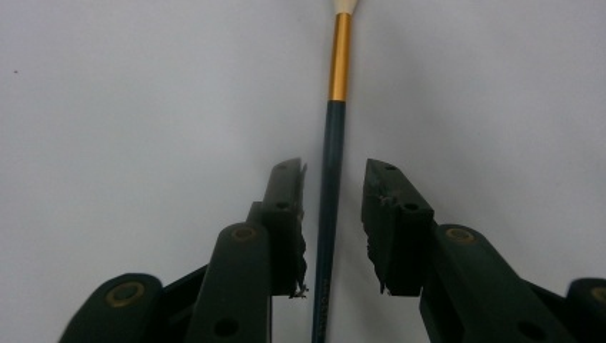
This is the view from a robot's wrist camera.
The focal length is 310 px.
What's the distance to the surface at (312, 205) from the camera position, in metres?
0.130 m
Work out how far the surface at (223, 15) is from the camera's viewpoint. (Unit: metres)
0.130 m
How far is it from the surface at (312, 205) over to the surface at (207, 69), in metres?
0.072 m
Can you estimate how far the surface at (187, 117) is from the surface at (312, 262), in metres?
0.080 m
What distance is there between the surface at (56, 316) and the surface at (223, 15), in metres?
0.148 m
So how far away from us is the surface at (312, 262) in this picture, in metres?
0.130 m
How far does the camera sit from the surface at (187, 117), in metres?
0.131 m
